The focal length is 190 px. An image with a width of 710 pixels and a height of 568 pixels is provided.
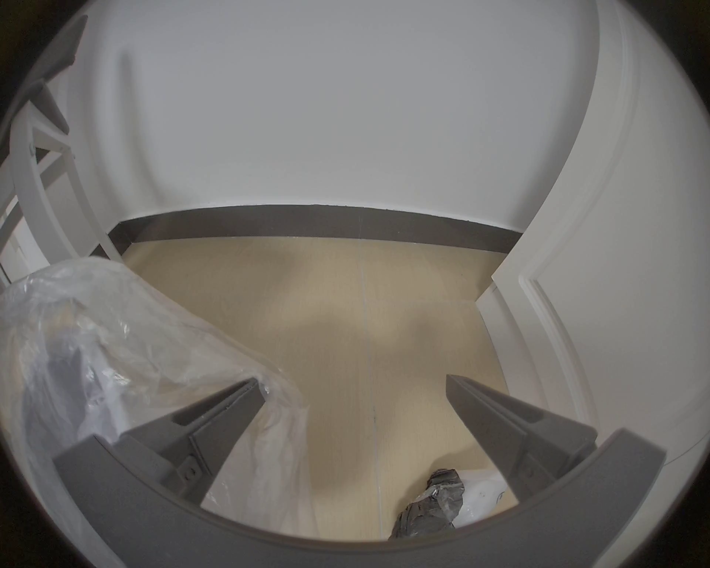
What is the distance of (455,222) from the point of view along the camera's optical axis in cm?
46.5

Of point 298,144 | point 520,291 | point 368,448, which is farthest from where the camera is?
point 298,144

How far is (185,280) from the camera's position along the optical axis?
0.356m

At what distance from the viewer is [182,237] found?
1.438 feet

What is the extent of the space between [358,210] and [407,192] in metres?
0.122

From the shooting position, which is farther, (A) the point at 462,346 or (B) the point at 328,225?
(B) the point at 328,225

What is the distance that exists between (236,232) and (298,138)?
0.956 ft

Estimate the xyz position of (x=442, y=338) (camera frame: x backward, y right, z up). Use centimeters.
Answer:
(-33.5, 16.4, -10.0)

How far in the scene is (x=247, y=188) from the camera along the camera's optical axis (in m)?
0.373

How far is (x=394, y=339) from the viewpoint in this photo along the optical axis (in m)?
0.326

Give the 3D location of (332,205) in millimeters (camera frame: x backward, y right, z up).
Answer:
(-426, -53, 186)

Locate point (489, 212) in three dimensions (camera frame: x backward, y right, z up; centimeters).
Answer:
(-43.9, 36.7, 20.1)

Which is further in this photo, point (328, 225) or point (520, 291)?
point (328, 225)

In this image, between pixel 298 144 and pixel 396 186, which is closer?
pixel 298 144

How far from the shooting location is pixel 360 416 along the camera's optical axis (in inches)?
9.41

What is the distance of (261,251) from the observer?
1.432ft

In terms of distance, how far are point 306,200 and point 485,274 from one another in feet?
1.672

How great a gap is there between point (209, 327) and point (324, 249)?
304mm

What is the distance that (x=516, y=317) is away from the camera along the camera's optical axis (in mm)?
269

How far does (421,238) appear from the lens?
505 millimetres

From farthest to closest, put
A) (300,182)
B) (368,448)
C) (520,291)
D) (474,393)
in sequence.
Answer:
1. (300,182)
2. (520,291)
3. (368,448)
4. (474,393)

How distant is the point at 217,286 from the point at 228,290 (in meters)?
0.035

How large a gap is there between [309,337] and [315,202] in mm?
301
